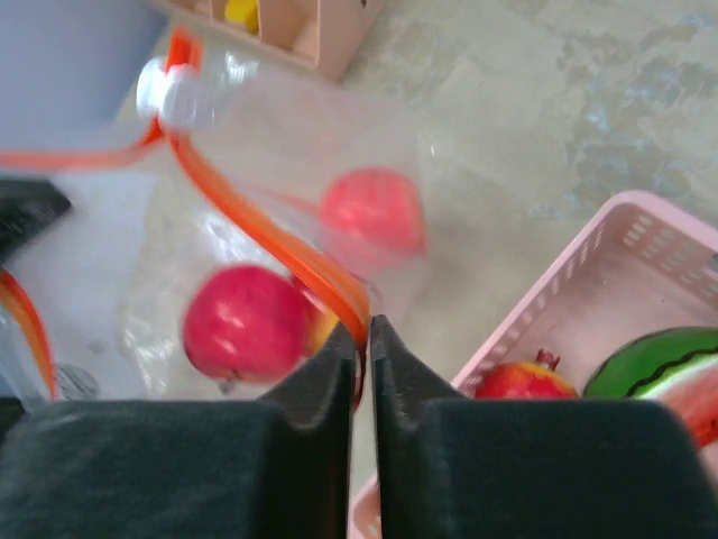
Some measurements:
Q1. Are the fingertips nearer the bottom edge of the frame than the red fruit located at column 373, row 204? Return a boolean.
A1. True.

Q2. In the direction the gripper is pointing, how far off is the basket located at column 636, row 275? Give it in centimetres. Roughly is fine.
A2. Looks like 12 centimetres.

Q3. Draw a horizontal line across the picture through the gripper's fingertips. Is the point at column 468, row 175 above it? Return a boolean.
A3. True.

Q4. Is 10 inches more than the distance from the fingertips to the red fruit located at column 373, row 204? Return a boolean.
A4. true

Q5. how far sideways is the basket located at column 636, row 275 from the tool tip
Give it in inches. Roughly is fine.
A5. Roughly 8 inches right.

